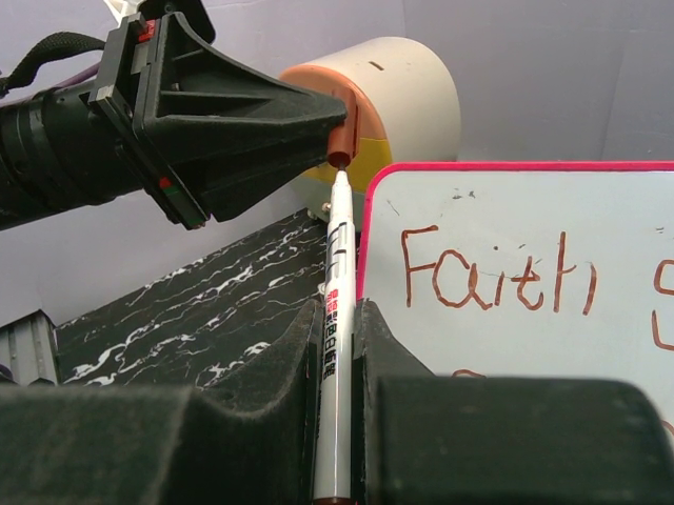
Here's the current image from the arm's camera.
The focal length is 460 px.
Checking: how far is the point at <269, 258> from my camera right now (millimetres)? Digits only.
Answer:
699
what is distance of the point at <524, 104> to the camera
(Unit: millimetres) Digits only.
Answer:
695
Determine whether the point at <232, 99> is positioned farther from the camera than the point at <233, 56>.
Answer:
no
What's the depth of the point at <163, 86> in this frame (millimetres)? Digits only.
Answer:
203
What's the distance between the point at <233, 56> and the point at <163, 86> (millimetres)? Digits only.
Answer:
544
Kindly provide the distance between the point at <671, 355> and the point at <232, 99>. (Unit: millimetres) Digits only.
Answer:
262
